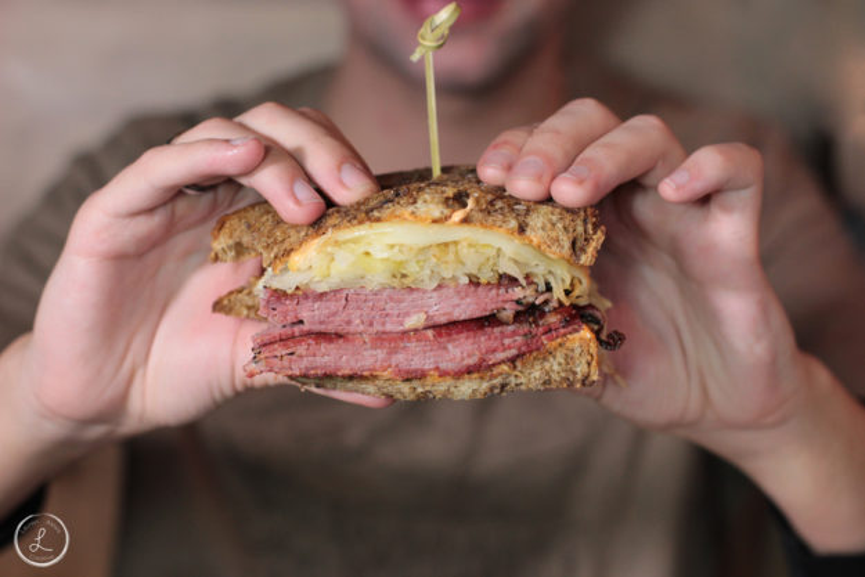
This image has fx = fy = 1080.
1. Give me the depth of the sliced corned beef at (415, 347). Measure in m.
0.369 m.
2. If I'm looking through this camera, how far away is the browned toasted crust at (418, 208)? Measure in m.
0.351 m.
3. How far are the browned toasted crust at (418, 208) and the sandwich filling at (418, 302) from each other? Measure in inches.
1.4 in.
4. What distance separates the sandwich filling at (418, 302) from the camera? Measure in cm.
37.0 cm.
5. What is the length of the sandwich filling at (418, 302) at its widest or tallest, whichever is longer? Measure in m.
0.115 m.
